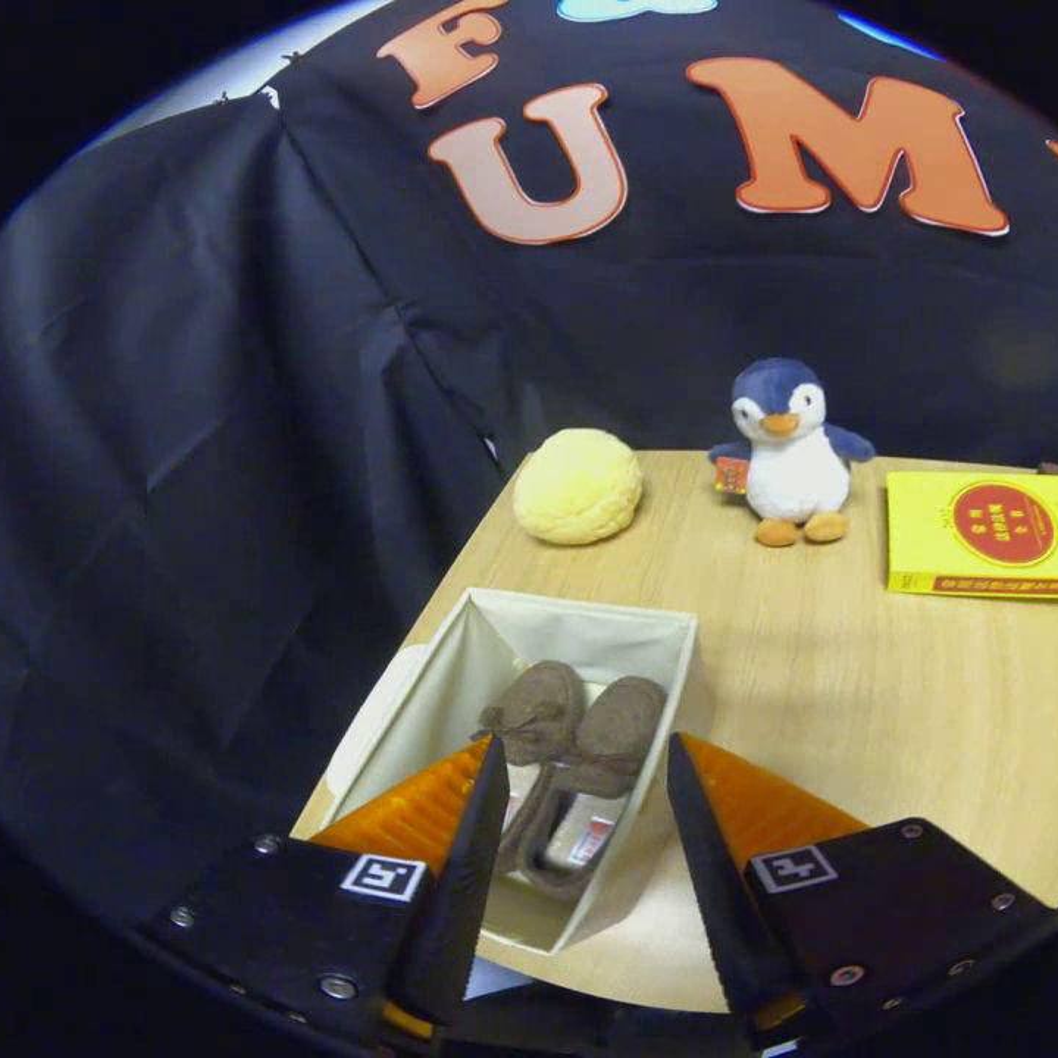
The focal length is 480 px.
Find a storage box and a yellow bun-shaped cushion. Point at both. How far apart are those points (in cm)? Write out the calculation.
Storage box: pixel (453, 669), depth ≈ 37.3 cm
Yellow bun-shaped cushion: pixel (578, 487), depth ≈ 56.0 cm
Offset in the image plane ≈ 22.0 cm
Depth offset = 56.0 - 37.3 = 18.7 cm
Distance = sqrt(offset in the image plane^2 + depth offset^2) = sqrt(22.0^2 + 18.7^2) = 28.9 cm
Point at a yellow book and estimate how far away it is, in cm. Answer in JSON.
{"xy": [994, 535], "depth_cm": 38.2}
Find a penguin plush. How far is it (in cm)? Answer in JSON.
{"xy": [791, 456], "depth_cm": 48.3}
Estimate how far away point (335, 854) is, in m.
0.07
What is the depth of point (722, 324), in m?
0.63
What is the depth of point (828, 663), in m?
0.42
